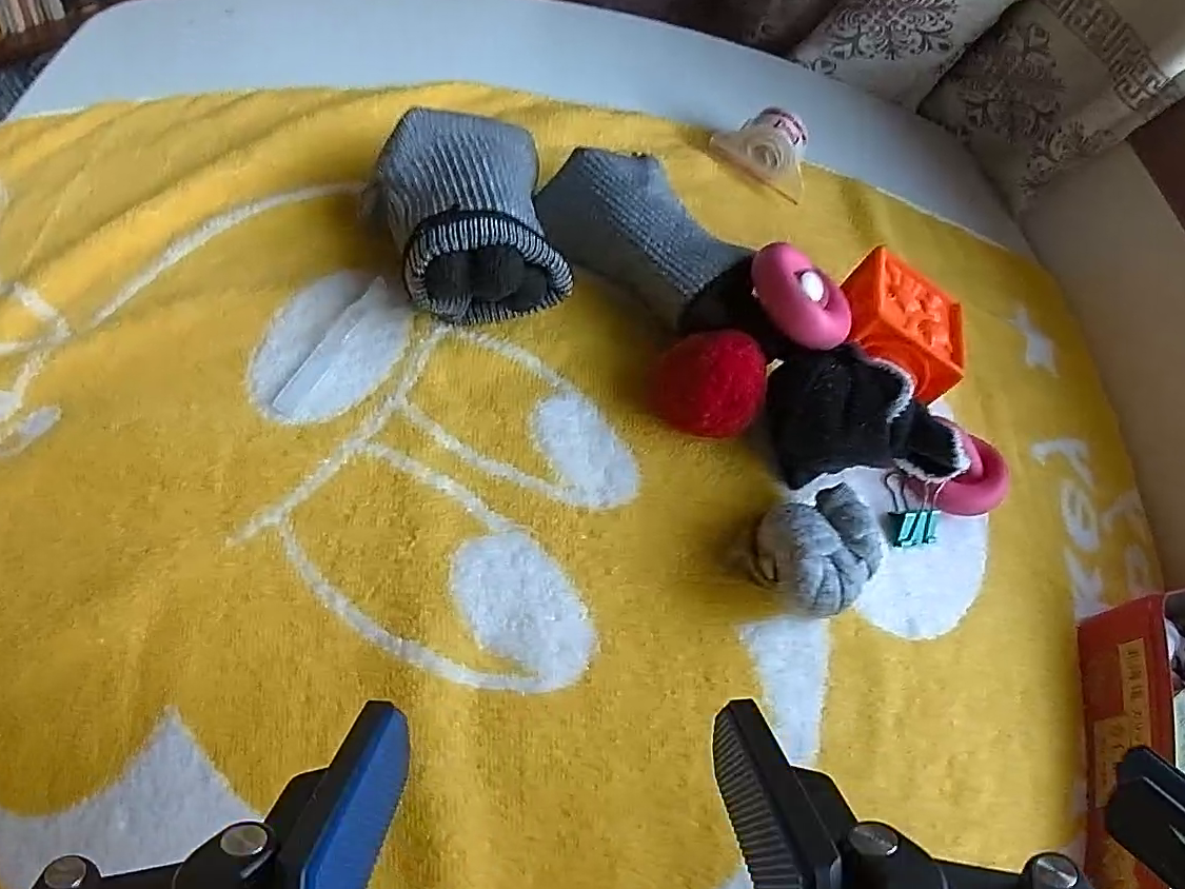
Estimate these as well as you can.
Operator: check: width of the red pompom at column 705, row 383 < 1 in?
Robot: nope
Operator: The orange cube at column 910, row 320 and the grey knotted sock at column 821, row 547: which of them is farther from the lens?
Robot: the orange cube
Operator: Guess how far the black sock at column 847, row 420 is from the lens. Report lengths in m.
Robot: 0.207 m
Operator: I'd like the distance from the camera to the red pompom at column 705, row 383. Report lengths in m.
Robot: 0.214 m
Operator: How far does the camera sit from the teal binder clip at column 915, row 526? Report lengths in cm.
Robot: 25.2 cm
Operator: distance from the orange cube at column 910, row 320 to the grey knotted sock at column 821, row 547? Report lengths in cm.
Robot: 12.4 cm
